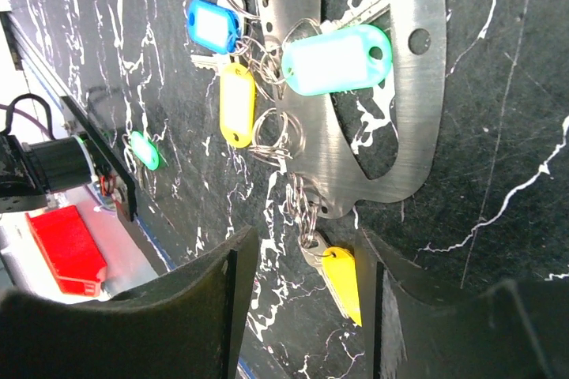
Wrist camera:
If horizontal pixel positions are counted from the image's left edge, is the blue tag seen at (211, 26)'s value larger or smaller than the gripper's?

smaller

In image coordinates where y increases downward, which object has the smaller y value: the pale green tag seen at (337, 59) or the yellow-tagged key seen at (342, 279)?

the pale green tag

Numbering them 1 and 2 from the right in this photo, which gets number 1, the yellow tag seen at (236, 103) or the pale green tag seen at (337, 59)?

the pale green tag

